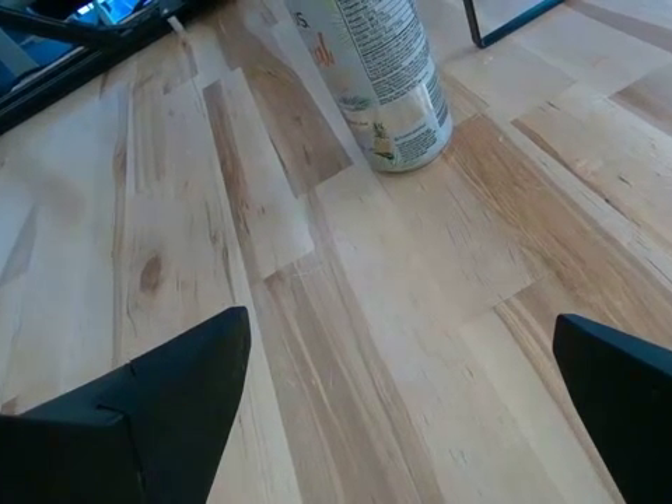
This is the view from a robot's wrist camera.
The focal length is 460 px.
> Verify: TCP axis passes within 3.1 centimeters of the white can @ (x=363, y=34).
no
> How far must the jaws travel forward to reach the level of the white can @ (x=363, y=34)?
Roughly 5.0 inches.
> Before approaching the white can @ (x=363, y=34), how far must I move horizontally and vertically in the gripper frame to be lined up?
0.5 inches to the left; 3.0 inches up.
